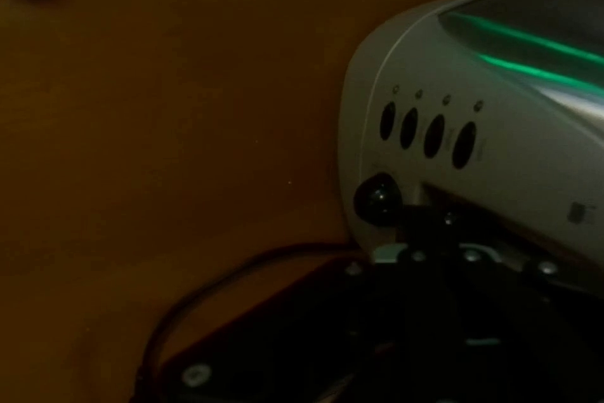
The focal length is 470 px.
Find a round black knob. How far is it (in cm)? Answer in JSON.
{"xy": [377, 195], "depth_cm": 20.6}
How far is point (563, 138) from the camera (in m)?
0.142
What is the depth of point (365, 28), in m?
0.255
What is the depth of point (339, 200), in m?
0.289
